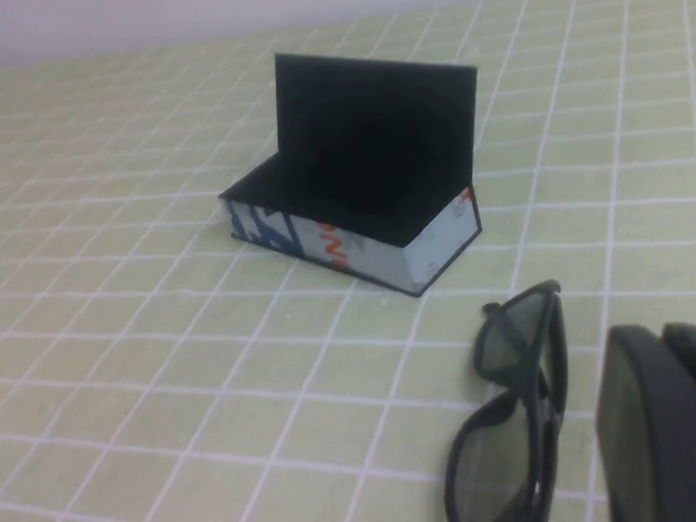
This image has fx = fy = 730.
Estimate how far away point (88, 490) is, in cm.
37.4
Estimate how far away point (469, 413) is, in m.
0.349
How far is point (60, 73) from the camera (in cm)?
101.0
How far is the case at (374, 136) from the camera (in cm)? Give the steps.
Actual size ~ 13.4 cm
Opposite edges: (332, 268), (399, 62)
Size in the image = sqrt((399 - 332)**2 + (268 - 62)**2) = 217 px
Distance from the camera = focal length * actual size / size in the image = 730 * 13.4 / 217 = 45.1 cm
